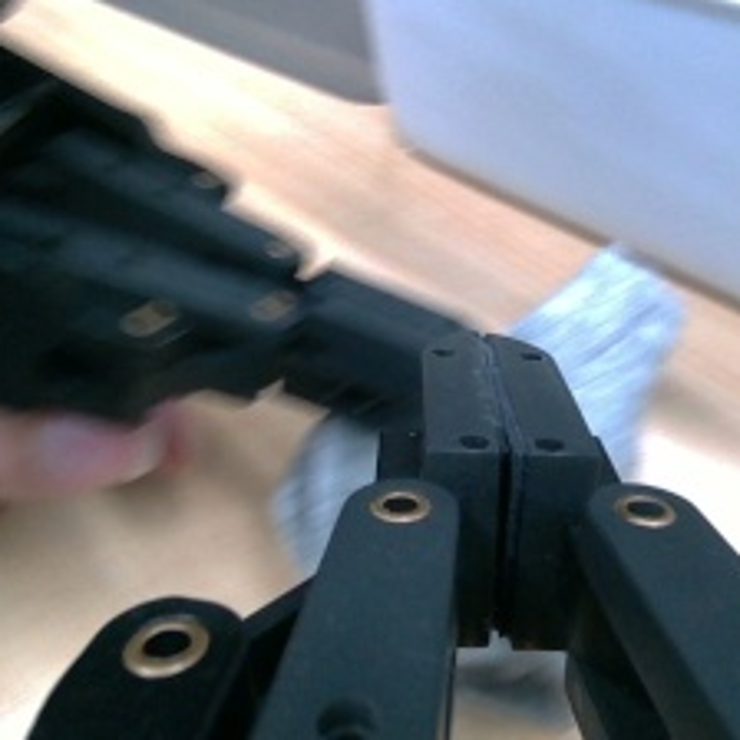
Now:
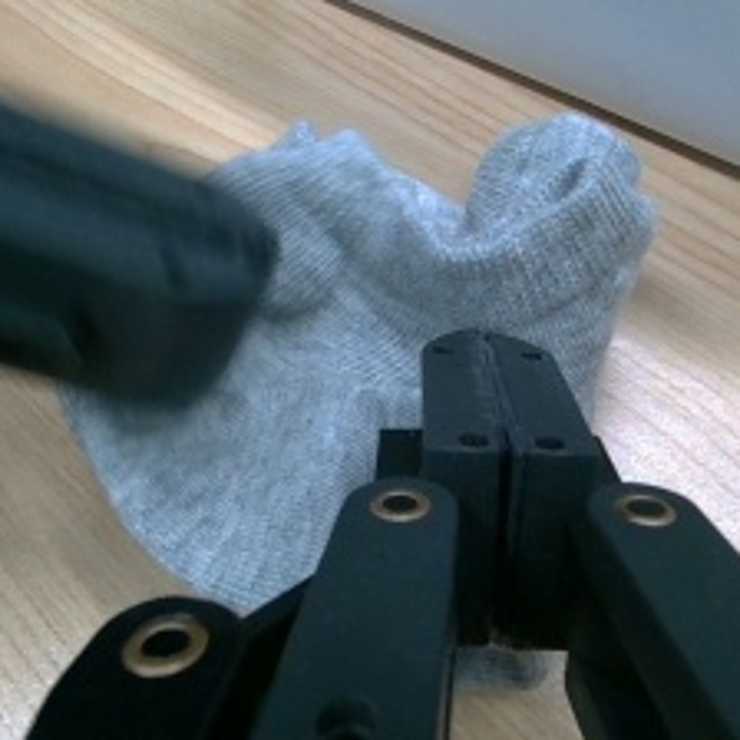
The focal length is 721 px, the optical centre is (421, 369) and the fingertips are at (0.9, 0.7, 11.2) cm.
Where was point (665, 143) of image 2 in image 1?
[723, 300]
